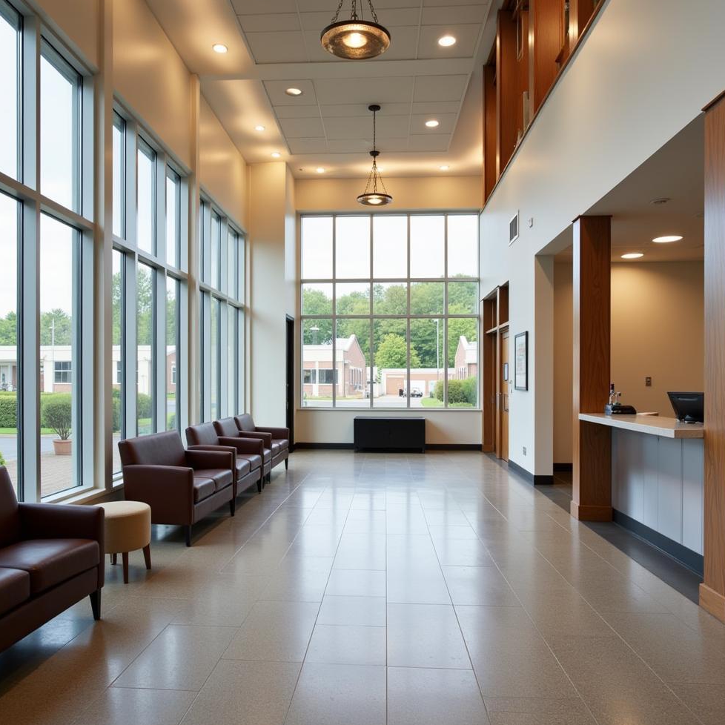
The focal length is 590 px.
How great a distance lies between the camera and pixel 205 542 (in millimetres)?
5162

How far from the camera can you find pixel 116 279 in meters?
5.95

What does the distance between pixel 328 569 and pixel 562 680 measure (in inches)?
78.4

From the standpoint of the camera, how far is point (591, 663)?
2.90 m

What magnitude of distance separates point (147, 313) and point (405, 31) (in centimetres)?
446

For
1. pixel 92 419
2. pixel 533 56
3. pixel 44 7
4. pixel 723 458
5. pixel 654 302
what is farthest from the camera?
pixel 654 302

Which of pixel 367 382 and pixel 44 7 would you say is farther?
pixel 367 382

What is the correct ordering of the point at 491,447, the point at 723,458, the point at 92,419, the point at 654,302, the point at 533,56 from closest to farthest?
the point at 723,458 < the point at 92,419 < the point at 533,56 < the point at 654,302 < the point at 491,447

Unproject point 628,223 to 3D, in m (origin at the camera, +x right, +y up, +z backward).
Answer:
(2.75, 1.44, -6.04)

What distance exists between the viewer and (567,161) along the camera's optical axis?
590 centimetres

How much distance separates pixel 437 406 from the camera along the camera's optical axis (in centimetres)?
1192

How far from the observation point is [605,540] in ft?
16.7

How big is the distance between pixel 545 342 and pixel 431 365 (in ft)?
16.0

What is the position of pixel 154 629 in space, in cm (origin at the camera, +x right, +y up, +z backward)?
(-117, -150, -333)

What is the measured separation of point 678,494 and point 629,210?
8.76 feet

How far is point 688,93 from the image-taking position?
360cm

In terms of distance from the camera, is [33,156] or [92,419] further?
[92,419]

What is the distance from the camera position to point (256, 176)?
36.2 feet

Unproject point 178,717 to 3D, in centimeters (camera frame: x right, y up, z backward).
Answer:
(-77, -148, -245)

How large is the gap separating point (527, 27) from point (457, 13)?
138 centimetres

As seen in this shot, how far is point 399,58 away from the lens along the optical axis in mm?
7414

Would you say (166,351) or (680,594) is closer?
(680,594)

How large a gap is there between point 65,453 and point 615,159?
5.16m
